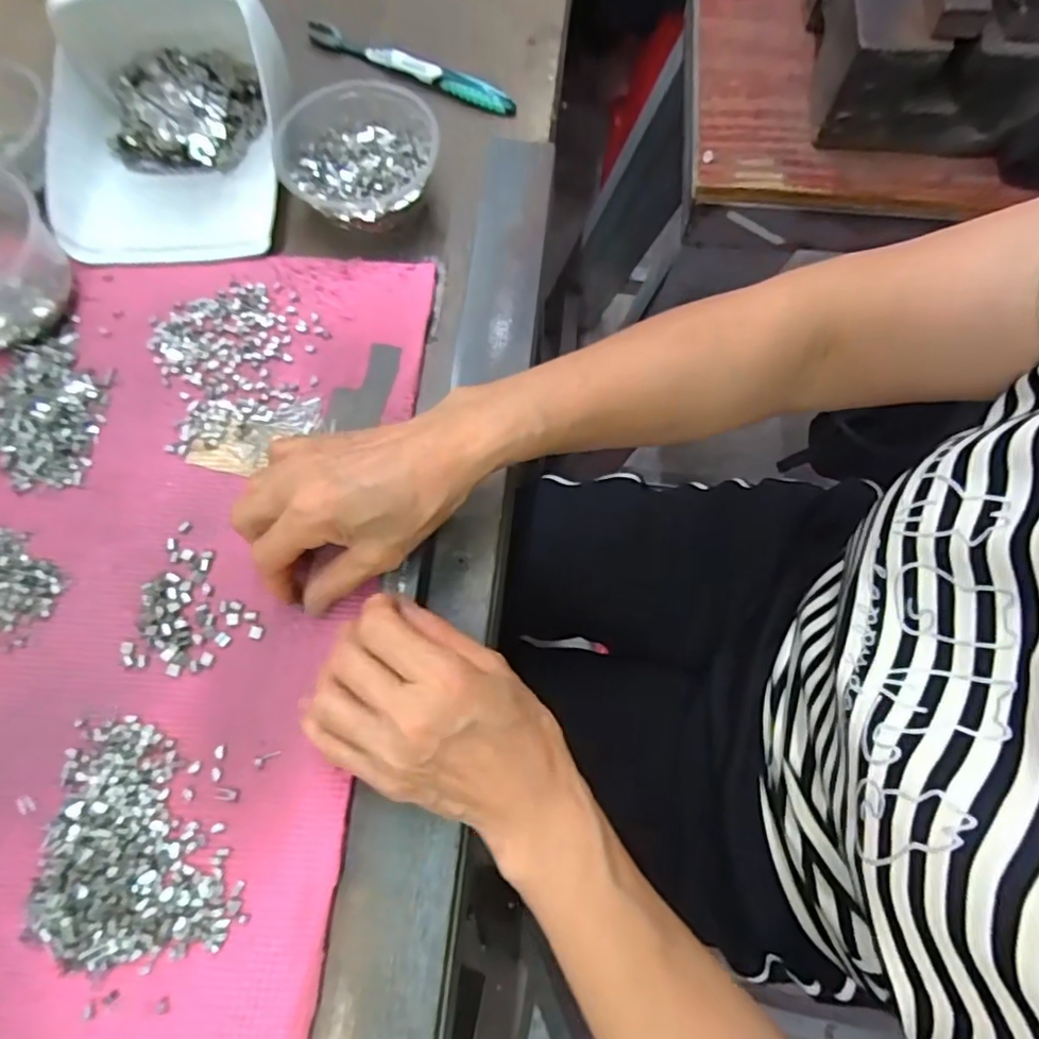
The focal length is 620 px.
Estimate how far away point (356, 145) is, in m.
0.399
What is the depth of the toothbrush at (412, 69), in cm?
48.1
